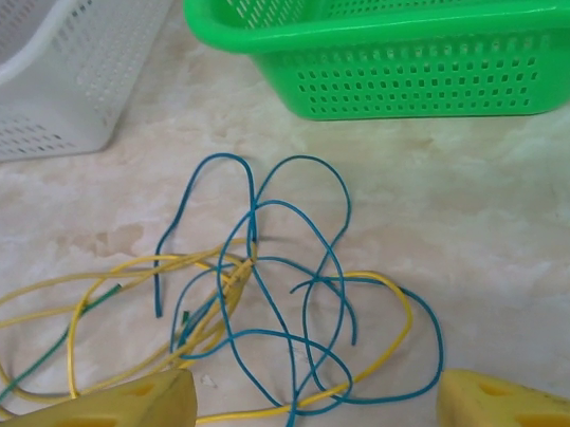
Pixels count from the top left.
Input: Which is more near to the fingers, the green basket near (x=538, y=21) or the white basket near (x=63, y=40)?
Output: the green basket
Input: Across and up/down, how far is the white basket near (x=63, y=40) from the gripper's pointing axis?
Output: left: 167 mm; up: 68 mm
